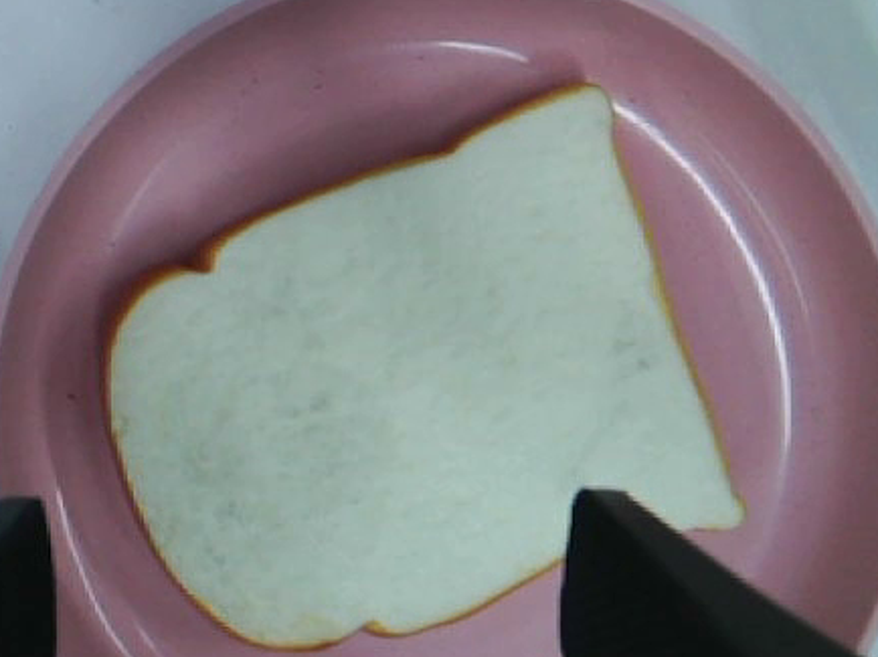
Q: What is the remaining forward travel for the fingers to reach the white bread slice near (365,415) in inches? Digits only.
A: 3.8
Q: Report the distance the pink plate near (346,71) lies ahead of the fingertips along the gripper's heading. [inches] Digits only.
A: 5.5
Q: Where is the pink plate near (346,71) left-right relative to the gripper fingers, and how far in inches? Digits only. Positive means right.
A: 0.5
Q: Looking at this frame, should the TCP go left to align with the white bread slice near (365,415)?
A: No.
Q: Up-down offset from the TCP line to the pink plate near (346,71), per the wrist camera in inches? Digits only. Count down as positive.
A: -1.6
